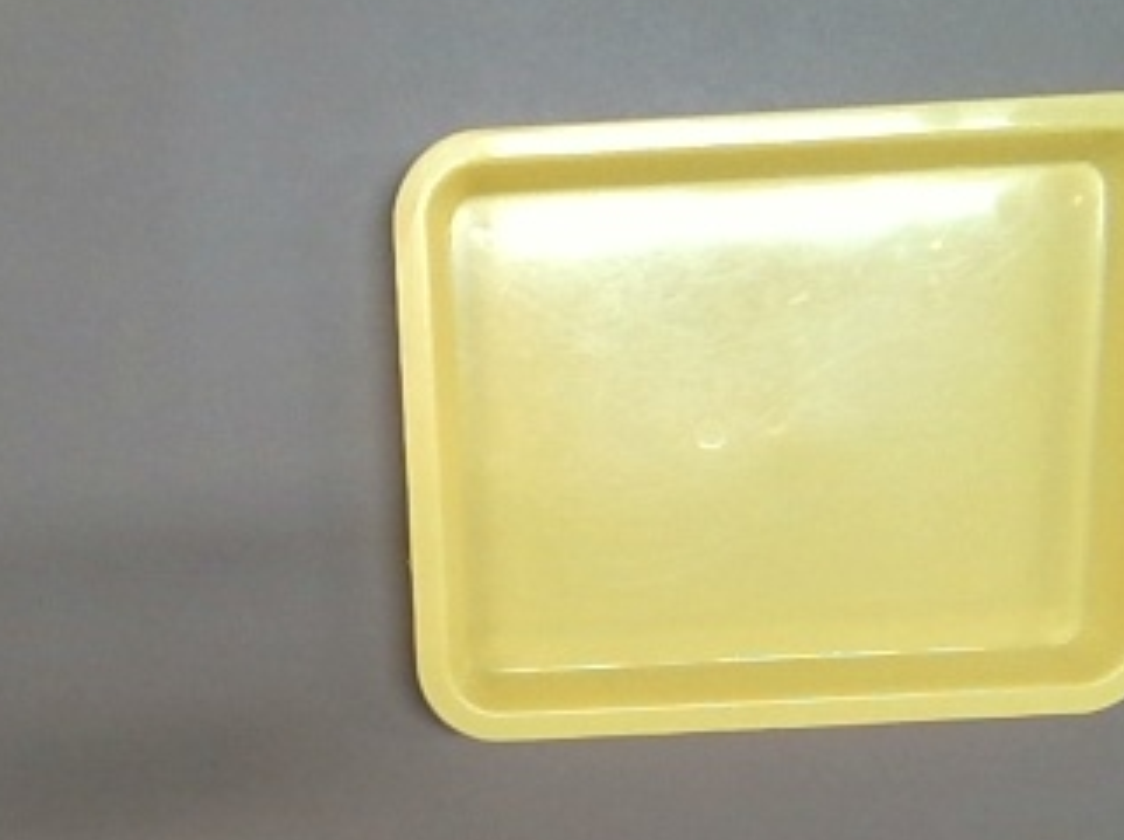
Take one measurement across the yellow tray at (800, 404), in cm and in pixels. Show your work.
Real span ≈ 26.2 cm
Edges: (791, 113), (821, 721)
Span in the image = √((821 - 791)² + (721 - 113)²) = 609 px
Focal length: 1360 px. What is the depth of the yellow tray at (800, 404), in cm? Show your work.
Distance = focal length × real span / span in the image = 1360 × 26.2 / 609 = 58.5 cm
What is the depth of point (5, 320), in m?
0.605
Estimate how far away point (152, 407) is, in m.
0.612
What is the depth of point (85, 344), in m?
0.607
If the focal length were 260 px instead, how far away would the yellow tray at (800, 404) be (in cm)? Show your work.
Distance = focal length × real span / span in the image = 260 × 26.2 / 609 = 11.2 cm
